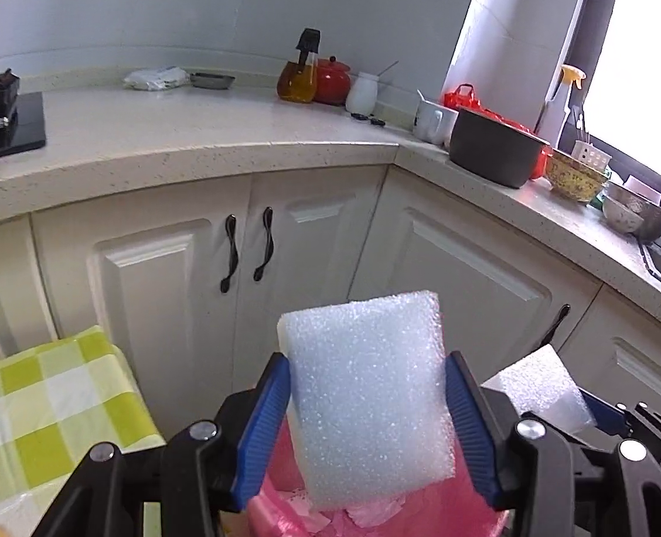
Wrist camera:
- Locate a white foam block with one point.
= (370,397)
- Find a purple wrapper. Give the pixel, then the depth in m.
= purple wrapper not visible
